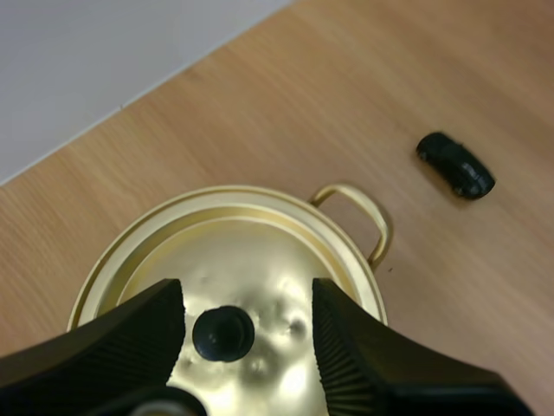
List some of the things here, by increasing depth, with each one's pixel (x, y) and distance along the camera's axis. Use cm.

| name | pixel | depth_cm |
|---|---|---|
| gold metal pot lid | [259, 251] | 19.7 |
| black toy car | [468, 178] | 26.7 |

